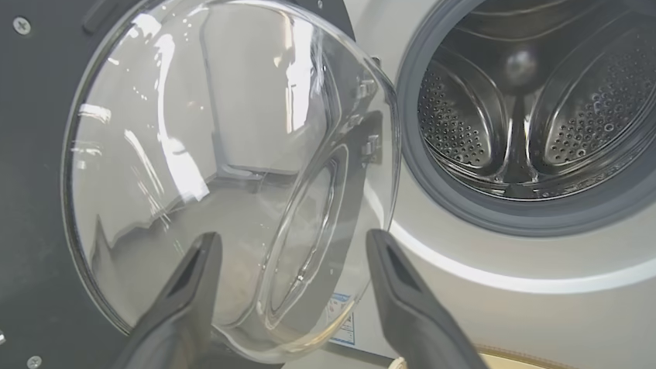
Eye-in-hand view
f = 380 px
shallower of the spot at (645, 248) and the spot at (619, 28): spot at (645, 248)
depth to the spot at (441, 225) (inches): 22.4
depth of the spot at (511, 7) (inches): 27.3
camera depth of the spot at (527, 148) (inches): 32.5
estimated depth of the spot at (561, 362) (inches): 22.2
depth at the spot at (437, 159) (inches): 22.1
